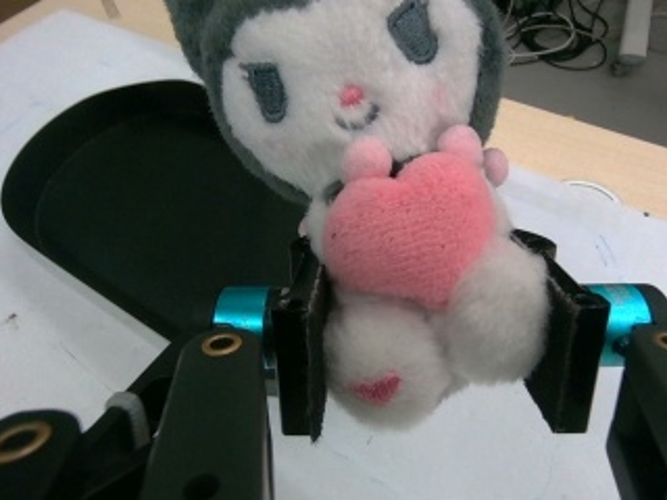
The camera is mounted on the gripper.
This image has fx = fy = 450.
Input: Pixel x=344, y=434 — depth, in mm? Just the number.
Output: 215
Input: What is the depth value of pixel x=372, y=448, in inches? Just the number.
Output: 8.2
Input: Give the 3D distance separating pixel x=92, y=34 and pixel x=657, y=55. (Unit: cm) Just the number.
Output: 146.8
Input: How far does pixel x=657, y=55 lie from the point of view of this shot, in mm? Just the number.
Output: 1248
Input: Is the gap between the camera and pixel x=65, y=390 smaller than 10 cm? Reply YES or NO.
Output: NO
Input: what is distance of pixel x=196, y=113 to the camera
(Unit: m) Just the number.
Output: 0.357
